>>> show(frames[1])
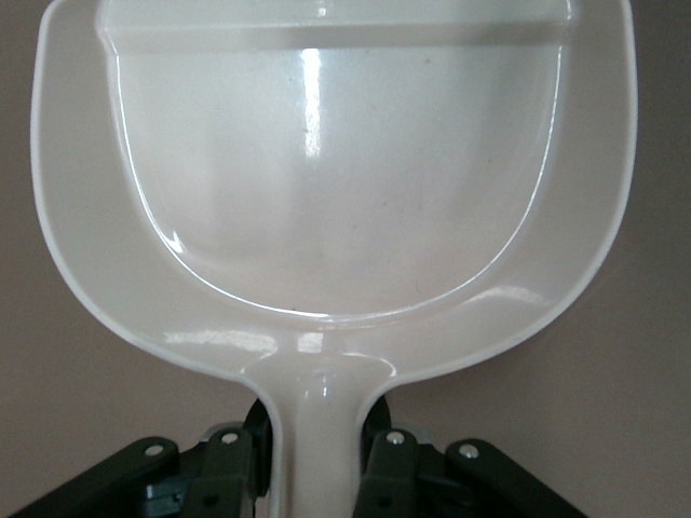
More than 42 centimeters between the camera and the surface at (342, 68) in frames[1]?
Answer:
No
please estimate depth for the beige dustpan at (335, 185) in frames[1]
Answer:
The camera is 19.2 centimeters from the beige dustpan at (335, 185) in frames[1].
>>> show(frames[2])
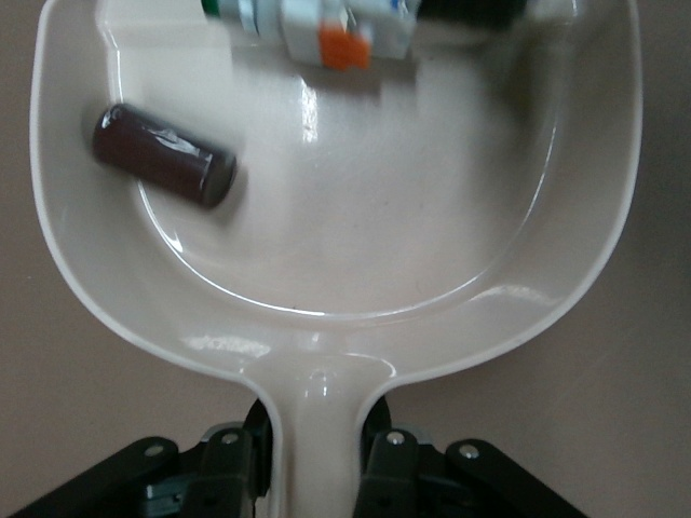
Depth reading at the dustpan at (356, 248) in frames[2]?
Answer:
Looks like 20.0 centimeters.
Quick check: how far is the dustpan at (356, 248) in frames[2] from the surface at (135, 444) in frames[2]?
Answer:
Looks like 12.1 centimeters.
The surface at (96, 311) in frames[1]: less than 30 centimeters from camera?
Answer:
Yes
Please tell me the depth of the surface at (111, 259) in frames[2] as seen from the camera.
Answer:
Around 17.1 centimeters.
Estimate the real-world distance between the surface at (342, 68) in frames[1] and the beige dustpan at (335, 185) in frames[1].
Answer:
Close to 5.3 centimeters.
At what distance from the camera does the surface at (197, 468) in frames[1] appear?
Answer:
Roughly 10.9 centimeters.
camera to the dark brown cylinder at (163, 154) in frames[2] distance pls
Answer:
18.3 centimeters.
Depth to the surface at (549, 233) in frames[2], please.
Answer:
Depth: 18.5 centimeters.
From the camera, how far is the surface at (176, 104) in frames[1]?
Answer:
Around 19.4 centimeters.
